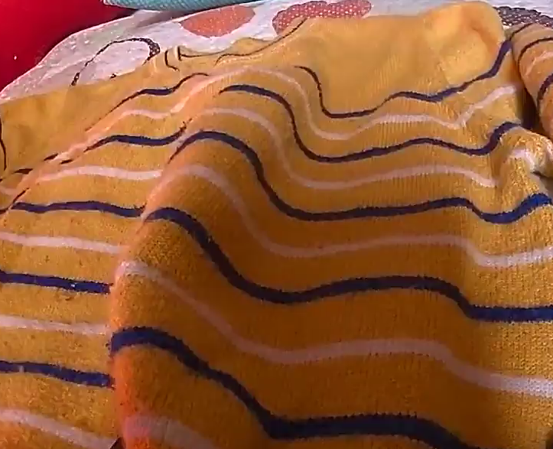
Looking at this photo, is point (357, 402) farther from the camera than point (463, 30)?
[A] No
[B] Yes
[A] No
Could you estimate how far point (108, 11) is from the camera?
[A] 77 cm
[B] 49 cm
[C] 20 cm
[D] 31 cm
[A] 77 cm
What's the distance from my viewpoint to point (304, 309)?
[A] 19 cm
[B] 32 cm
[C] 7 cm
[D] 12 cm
[D] 12 cm
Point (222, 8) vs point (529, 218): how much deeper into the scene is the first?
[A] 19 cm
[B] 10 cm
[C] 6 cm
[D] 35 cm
[D] 35 cm
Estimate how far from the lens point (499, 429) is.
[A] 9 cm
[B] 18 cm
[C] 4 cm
[A] 9 cm
